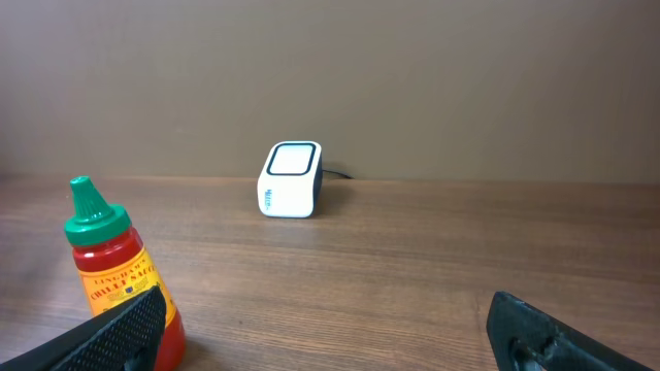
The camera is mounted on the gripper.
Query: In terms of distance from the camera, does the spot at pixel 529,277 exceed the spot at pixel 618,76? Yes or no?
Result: no
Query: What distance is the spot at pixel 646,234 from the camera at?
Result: about 0.423 metres
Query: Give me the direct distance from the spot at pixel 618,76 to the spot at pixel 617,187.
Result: about 0.177 metres
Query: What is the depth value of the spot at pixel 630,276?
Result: about 0.359 metres
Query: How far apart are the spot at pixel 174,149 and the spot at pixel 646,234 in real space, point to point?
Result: about 0.797 metres
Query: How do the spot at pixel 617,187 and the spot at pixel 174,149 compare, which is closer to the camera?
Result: the spot at pixel 617,187
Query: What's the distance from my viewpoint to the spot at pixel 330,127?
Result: about 0.619 metres
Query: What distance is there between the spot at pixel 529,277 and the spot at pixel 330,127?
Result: about 0.393 metres
